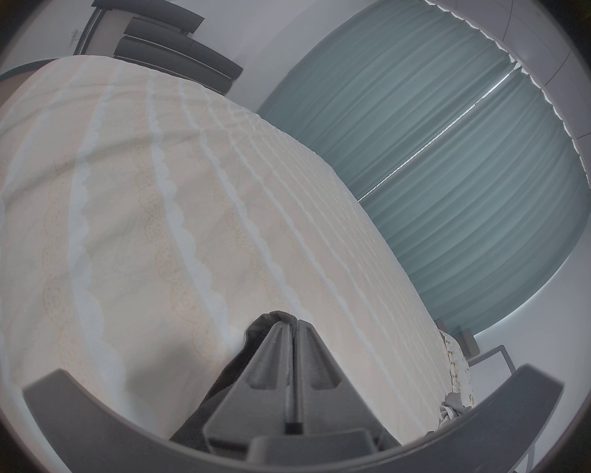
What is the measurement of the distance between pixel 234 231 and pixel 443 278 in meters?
1.658

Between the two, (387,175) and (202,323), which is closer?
(202,323)

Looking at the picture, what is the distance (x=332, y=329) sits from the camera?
0.576 feet

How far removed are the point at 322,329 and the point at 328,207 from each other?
1.103 feet

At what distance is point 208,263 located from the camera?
12.1 centimetres

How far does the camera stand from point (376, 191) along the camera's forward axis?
4.290ft

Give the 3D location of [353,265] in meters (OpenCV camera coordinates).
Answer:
(0.120, 0.060, 0.334)

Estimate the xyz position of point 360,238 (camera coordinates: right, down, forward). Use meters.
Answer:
(0.203, 0.005, 0.509)

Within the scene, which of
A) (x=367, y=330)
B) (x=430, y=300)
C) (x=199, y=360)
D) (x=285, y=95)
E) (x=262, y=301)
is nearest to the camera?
(x=199, y=360)

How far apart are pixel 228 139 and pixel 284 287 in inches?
10.87

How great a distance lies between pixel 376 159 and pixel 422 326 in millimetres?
1255

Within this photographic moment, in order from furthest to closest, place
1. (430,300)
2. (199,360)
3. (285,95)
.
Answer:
(285,95) > (430,300) > (199,360)

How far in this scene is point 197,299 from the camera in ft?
0.327

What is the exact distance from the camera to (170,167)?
0.463ft

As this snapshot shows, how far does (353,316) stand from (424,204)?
135.5 centimetres

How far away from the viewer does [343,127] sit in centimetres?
135.2

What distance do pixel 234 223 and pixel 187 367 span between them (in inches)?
5.15

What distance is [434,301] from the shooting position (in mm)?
1176

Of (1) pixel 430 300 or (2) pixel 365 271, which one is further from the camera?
(1) pixel 430 300

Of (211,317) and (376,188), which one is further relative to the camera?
(376,188)

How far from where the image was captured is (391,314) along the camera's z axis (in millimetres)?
338

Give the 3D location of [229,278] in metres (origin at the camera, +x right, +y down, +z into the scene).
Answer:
(-0.053, 0.034, 0.128)

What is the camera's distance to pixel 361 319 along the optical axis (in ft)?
0.765
